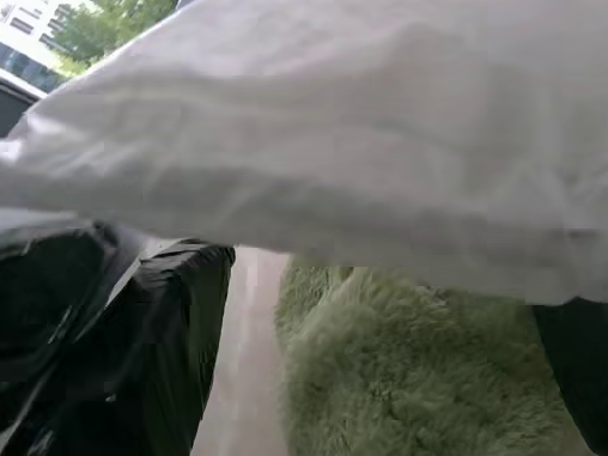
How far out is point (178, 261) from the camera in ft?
0.231

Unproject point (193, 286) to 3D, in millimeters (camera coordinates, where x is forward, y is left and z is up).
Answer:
(69, 16, -8)

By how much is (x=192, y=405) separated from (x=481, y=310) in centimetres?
5.1

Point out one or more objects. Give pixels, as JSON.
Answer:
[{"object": "fluffy green towel", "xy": [419, 400]}]

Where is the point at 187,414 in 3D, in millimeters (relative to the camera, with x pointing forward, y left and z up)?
(68, 16, -26)

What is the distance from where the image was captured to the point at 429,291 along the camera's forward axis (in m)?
0.088

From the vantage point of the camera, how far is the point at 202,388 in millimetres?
75

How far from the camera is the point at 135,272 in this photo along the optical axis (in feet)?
0.221

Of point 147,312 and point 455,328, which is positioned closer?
point 147,312

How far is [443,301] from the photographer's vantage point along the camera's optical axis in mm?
88

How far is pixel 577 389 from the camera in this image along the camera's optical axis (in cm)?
7.1

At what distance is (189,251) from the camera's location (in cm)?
7.4

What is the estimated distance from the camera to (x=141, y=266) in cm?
6.9
